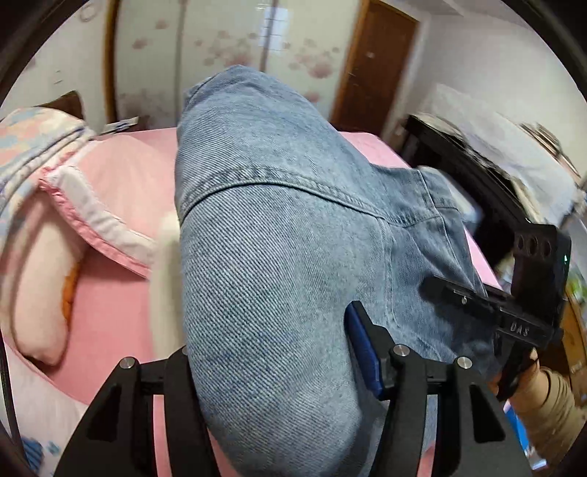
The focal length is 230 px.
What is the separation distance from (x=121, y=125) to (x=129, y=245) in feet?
5.899

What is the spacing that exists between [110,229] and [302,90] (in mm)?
1901

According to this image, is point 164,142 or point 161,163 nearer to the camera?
point 161,163

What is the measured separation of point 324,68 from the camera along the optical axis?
148.4 centimetres

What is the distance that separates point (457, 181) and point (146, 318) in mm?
2179

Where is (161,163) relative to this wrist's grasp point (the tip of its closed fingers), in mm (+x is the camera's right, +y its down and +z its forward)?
(-490, -354, 575)

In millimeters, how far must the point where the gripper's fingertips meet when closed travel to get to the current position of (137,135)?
1721

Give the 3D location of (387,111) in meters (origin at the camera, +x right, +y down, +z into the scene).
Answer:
(1.297, -1.850, 2.442)

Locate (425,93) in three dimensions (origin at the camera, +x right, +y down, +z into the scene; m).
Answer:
(1.667, -1.939, 1.936)

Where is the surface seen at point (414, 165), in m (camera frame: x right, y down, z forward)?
(1.256, -0.849, 1.945)

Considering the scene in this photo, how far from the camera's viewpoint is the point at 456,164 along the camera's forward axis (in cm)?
130.8

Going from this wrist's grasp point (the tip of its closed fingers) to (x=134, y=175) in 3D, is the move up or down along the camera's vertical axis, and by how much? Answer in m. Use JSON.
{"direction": "up", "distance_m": 0.240}

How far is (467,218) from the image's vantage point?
122.0 centimetres

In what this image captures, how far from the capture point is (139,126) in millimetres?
1505

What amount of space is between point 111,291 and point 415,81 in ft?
11.315

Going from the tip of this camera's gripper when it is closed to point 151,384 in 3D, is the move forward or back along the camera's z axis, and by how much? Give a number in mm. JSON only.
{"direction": "back", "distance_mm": 66}

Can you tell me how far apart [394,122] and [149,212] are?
3164 mm

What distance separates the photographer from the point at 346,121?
251.4 cm

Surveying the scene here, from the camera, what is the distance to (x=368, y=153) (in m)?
1.243

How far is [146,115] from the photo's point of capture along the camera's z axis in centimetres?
146.0

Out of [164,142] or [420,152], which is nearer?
[164,142]

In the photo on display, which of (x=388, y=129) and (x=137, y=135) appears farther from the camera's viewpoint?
(x=388, y=129)

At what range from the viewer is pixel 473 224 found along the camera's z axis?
1256 millimetres

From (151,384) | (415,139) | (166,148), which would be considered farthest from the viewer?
(415,139)

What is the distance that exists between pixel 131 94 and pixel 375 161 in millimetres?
2080

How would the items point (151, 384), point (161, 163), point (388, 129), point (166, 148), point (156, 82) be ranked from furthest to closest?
1. point (388, 129)
2. point (156, 82)
3. point (166, 148)
4. point (161, 163)
5. point (151, 384)

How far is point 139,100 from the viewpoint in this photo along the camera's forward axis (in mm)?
1326
